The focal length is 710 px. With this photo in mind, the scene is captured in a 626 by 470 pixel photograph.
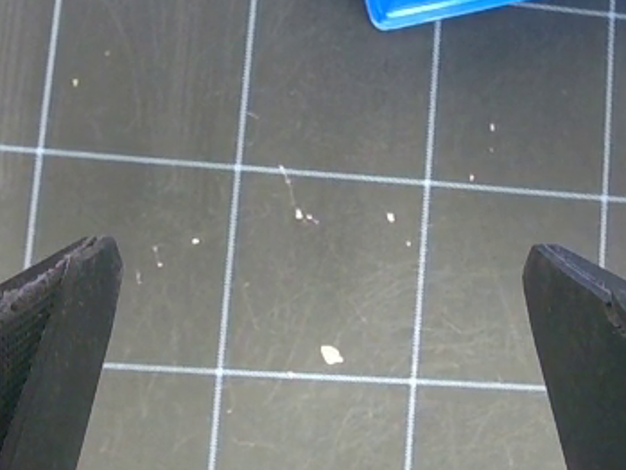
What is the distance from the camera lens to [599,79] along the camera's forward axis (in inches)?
15.62

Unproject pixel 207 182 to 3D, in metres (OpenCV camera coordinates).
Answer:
(-0.057, -0.029, 0.380)

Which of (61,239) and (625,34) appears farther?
(625,34)

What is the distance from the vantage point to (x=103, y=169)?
375 millimetres

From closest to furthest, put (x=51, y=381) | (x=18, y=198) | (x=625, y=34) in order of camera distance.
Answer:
(x=51, y=381)
(x=18, y=198)
(x=625, y=34)

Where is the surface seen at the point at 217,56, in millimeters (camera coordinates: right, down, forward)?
(-52, -98, 380)

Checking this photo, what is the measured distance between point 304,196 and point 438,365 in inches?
4.64

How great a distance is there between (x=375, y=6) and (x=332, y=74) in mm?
44

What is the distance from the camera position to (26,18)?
1.219ft

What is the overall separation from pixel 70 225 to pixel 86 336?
255 mm

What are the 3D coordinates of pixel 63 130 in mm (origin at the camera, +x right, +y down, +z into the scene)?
(-132, -56, 373)

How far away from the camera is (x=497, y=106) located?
1.287 feet

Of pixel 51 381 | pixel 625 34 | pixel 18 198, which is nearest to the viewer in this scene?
pixel 51 381

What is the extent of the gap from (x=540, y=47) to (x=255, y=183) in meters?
0.181

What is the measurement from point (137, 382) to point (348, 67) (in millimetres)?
203

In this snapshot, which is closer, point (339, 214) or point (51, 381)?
point (51, 381)

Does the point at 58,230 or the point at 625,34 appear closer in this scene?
the point at 58,230

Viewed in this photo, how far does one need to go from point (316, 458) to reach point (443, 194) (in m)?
0.157

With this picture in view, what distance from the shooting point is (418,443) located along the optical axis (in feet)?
1.276

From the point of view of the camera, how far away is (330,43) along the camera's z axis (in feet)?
1.261

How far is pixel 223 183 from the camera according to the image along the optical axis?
1.248ft

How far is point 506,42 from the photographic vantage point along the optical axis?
39.2 cm

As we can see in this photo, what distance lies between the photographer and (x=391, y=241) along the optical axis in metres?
0.388
